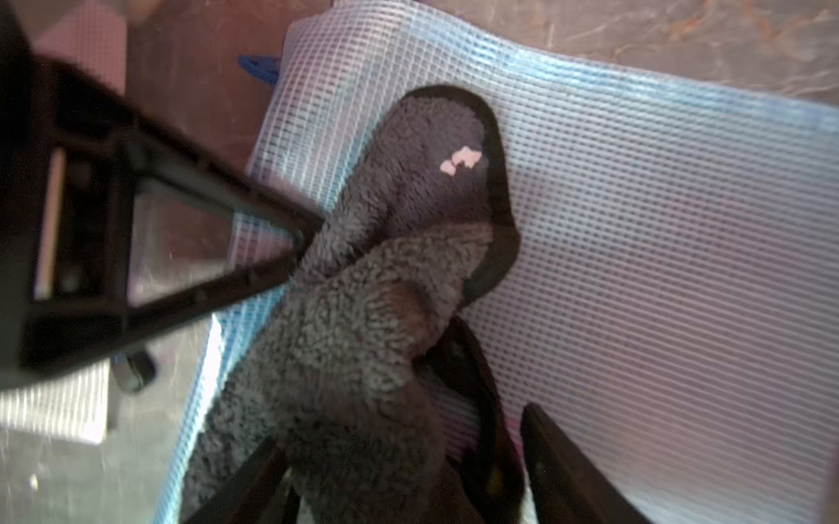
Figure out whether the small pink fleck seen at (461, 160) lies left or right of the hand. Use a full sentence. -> To bring the tool in line with the small pink fleck seen at (461, 160), nudge it right.
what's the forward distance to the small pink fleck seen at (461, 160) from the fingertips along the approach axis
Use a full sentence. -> In the pointing direction, the distance still to close between the jaws and the small pink fleck seen at (461, 160) is 5.2 cm.
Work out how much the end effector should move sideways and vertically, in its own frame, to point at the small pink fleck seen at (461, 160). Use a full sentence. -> The sideways and vertical offset from the gripper's axis to the small pink fleck seen at (461, 160) is 1.7 cm right and 7.0 cm up.
